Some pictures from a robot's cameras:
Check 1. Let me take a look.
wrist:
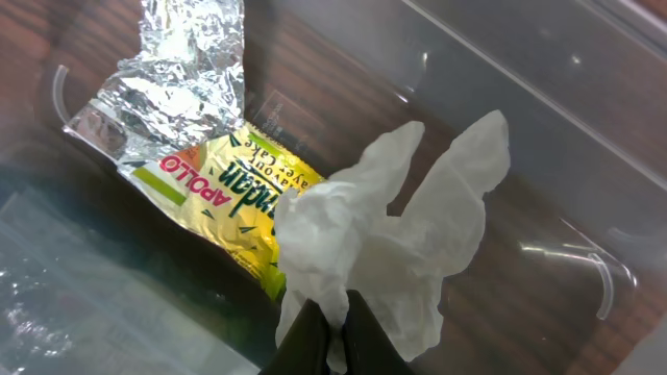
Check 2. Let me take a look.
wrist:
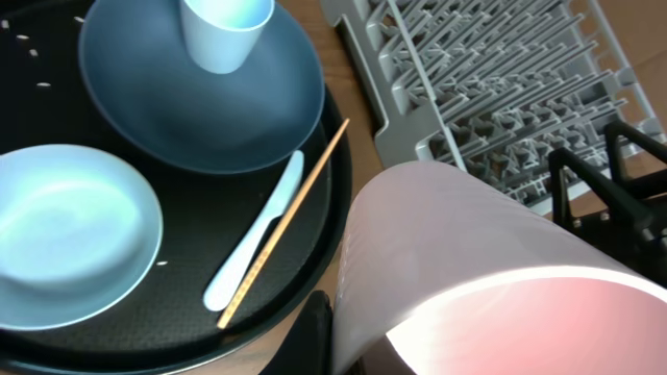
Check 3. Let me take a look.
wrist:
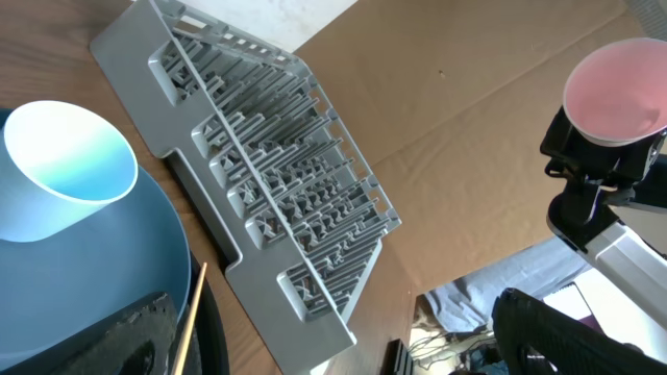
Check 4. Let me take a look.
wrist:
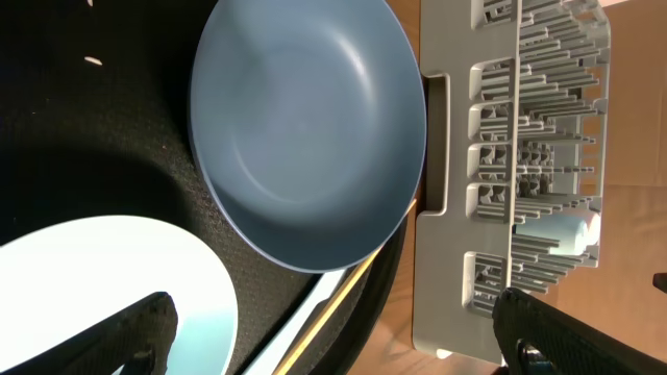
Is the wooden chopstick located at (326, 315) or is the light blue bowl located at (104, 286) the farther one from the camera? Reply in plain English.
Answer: The wooden chopstick is further.
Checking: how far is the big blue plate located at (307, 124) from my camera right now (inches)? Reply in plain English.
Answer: 10.4 in.
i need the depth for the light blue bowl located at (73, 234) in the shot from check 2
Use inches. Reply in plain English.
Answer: It's 10.0 in away.
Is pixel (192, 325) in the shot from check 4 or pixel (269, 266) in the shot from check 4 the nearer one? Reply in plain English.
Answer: It's pixel (192, 325) in the shot from check 4.
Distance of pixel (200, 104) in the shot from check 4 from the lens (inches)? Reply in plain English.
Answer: 7.8 in from the camera.
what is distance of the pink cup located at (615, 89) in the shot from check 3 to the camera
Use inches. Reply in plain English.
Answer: That's 9.9 in.
